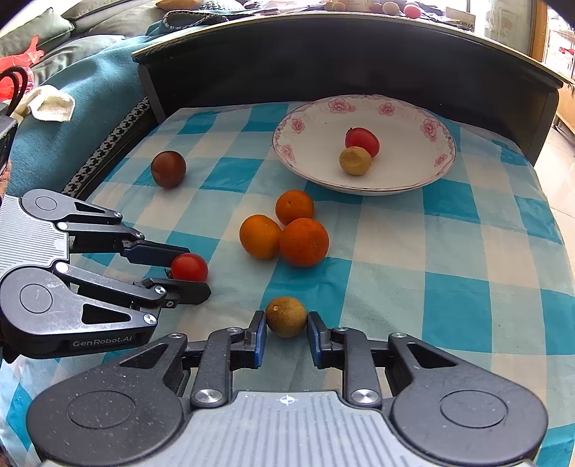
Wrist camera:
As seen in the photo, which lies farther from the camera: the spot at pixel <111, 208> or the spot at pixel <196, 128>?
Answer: The spot at pixel <196, 128>
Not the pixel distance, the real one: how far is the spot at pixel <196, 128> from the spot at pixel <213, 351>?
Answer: Approx. 354 mm
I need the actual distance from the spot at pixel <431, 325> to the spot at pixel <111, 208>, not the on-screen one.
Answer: Approx. 340 mm
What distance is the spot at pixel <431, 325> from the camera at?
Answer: Approx. 148 mm
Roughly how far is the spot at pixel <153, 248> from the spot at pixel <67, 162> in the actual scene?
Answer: Approx. 265 mm
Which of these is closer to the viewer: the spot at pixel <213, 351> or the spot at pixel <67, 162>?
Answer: The spot at pixel <213, 351>
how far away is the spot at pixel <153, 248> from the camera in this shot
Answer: Approx. 175 mm
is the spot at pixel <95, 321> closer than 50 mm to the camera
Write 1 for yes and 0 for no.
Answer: 0
